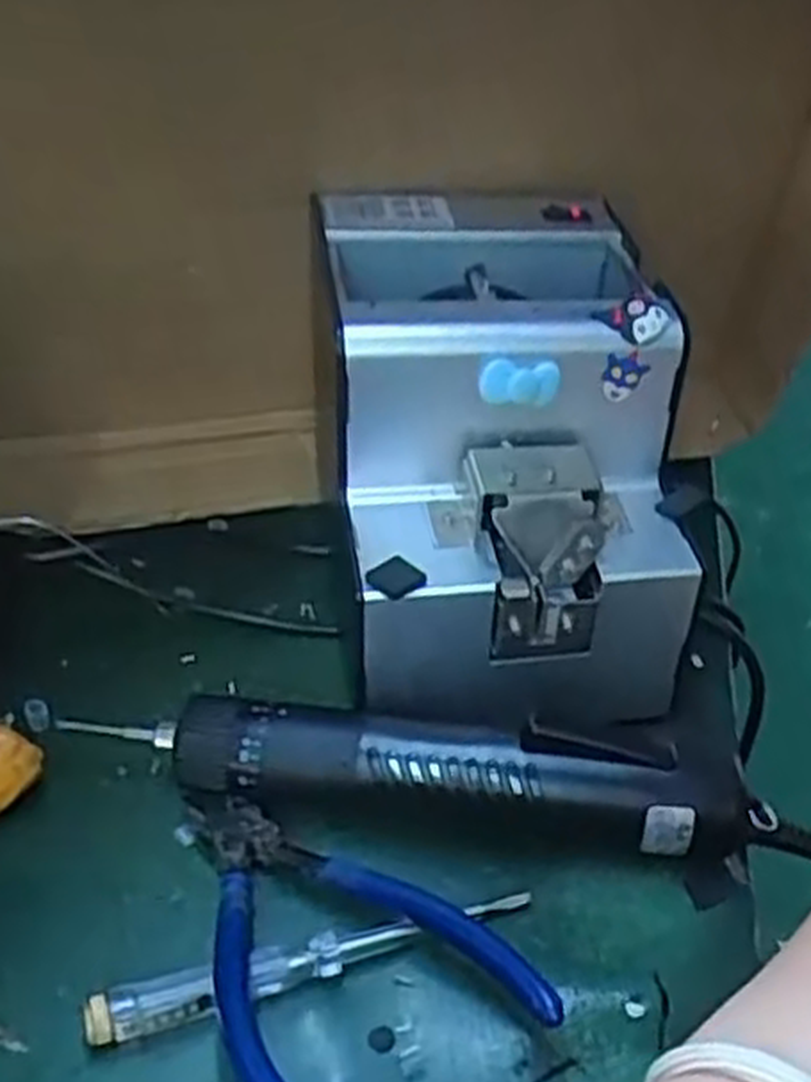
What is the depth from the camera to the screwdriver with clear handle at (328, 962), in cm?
35.0
